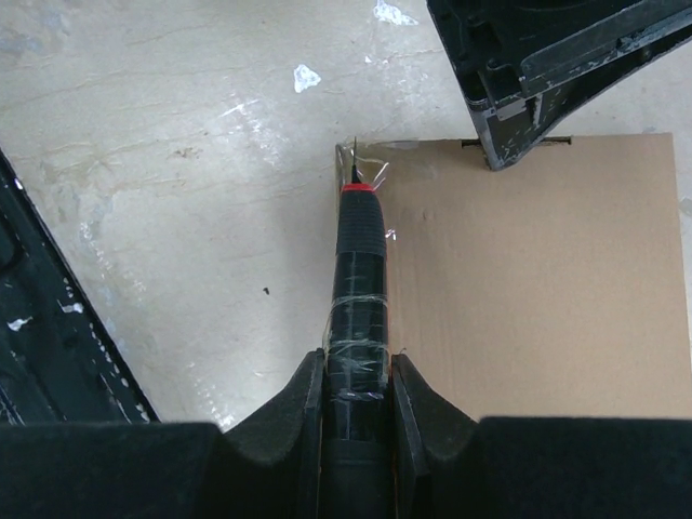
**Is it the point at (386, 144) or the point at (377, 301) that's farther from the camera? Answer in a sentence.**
The point at (386, 144) is further away.

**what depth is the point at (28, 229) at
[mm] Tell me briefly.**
Looks like 280 millimetres.

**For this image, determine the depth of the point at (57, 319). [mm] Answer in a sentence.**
It's 280 millimetres away.

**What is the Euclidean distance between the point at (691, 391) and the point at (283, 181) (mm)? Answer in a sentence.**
I'd say 258 millimetres.

